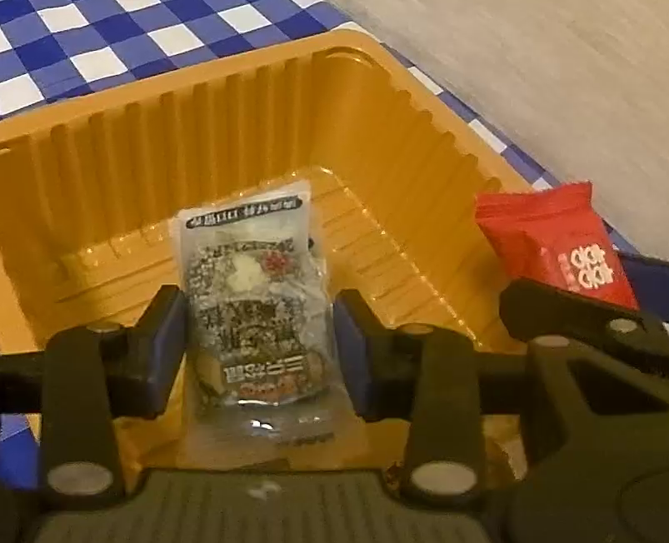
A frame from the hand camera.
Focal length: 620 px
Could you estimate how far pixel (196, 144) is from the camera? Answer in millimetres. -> ~266 millimetres
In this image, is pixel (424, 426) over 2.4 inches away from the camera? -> Yep
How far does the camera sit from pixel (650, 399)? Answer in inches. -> ~3.1 inches
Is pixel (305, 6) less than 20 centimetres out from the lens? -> Nope
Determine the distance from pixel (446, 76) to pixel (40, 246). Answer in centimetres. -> ~27.3 centimetres
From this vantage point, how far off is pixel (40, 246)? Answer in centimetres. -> ~24.0 centimetres
